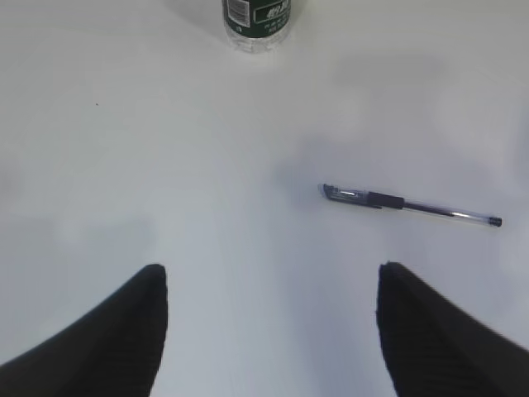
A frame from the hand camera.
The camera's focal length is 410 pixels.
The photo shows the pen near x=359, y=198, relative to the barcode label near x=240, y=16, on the right.
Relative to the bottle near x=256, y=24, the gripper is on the right.
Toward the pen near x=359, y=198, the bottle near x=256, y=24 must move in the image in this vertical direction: down.
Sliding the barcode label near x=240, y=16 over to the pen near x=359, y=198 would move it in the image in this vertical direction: down.
